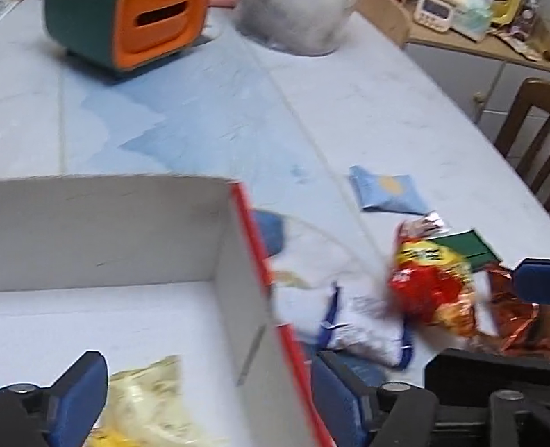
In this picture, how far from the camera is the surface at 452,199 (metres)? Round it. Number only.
0.61
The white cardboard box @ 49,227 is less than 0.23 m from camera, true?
no
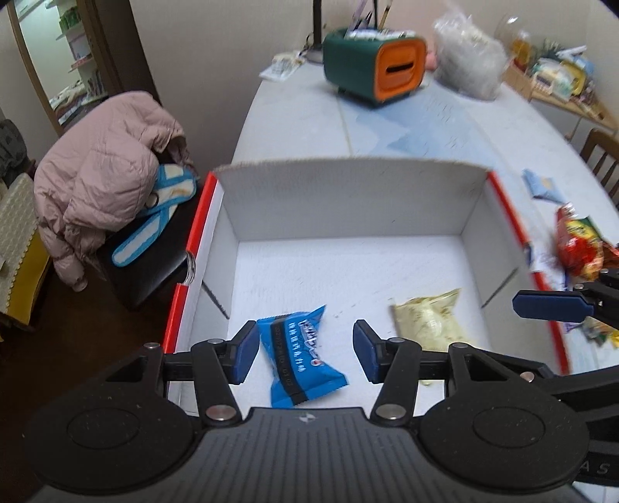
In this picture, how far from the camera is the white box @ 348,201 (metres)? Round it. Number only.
0.29
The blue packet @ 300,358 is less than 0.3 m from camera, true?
yes
